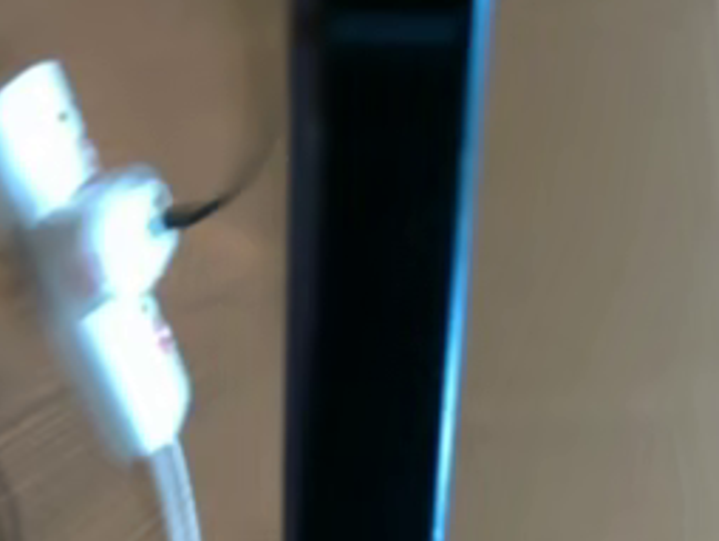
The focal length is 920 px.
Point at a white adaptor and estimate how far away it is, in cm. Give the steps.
Pixel: (77, 211)
Edges: (41, 288), (163, 221)
Span in the image = √((163 - 41)² + (288 - 221)²) = 139 px
Physical span ≈ 6.6 cm
Distance = focal length · physical span / span in the image = 920 · 6.6 / 139 = 43.7 cm
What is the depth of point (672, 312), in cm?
81.8
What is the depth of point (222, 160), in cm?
74.7
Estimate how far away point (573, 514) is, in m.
0.878
